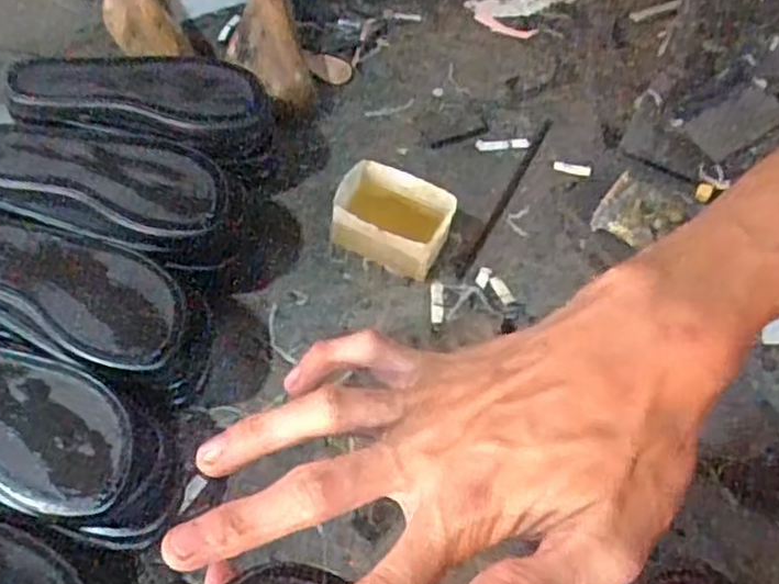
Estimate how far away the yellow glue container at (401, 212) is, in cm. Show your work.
Edge pixels: (336, 188), (446, 241)
Actual span ≈ 10.8 cm
Apparent span = √((446 - 336)² + (241 - 188)²) = 122 px
Focal length ≈ 740 px
Depth = focal length · actual span / apparent span = 740 · 10.8 / 122 = 65.5 cm
